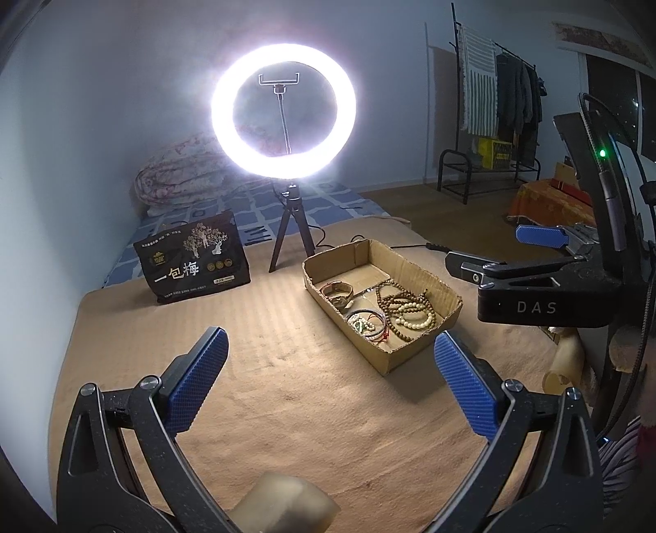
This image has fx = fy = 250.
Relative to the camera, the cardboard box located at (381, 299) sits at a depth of 450 millimetres.
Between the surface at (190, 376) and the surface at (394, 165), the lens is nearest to the surface at (190, 376).
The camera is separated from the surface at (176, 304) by 476 millimetres.
